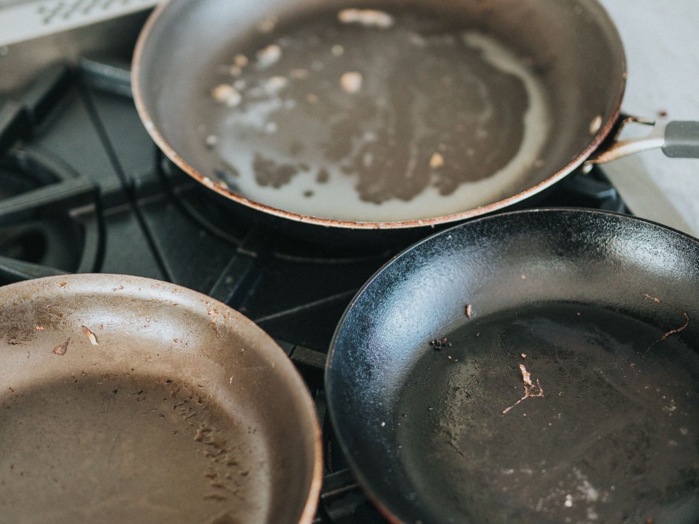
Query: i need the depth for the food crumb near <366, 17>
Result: Approximately 22 in.
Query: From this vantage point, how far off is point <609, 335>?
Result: Approximately 16 in.
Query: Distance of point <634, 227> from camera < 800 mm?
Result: Yes.
